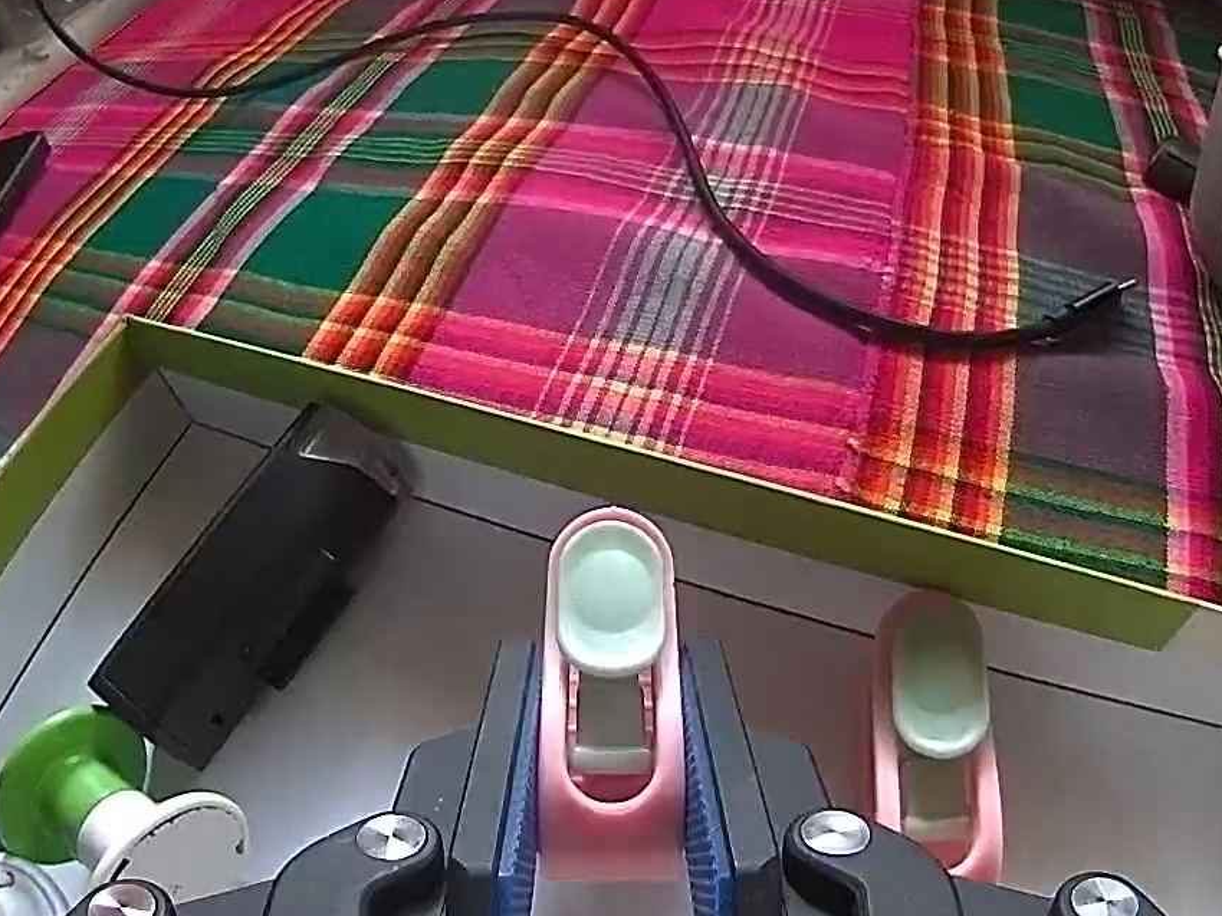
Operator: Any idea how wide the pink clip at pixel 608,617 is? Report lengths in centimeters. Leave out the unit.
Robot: 1.8
